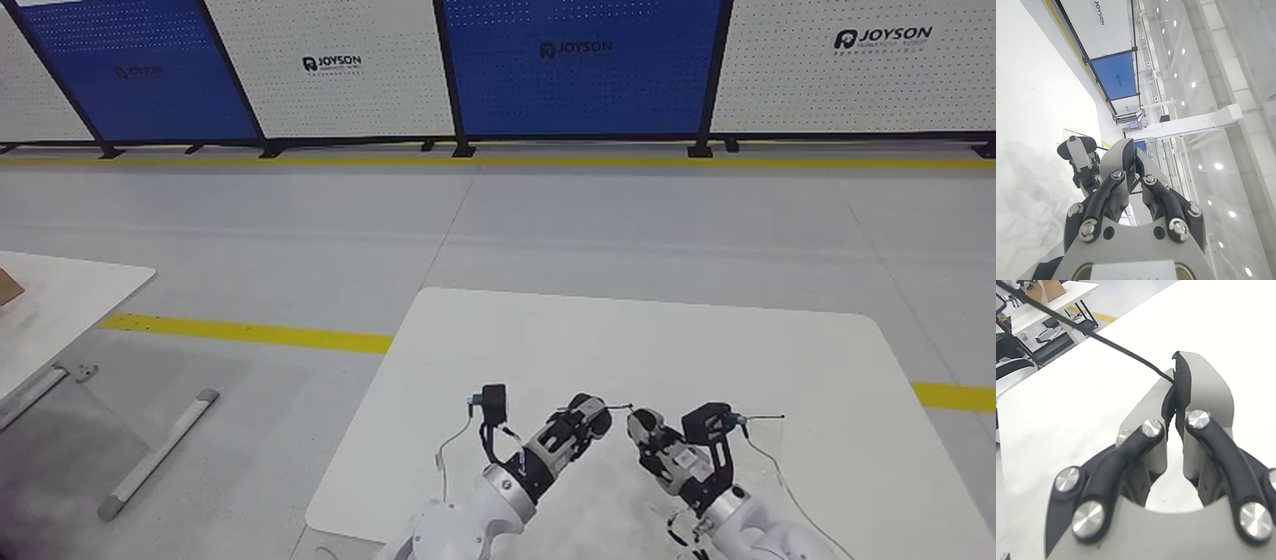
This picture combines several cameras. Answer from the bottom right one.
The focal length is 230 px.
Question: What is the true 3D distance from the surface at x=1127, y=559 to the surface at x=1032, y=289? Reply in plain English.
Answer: approx 184 cm

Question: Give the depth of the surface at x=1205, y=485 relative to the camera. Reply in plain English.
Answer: The camera is 9 cm from the surface at x=1205, y=485.

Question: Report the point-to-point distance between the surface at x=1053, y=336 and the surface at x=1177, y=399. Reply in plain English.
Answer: Around 312 cm.

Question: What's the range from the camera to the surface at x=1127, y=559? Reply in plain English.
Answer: 6 cm or so.

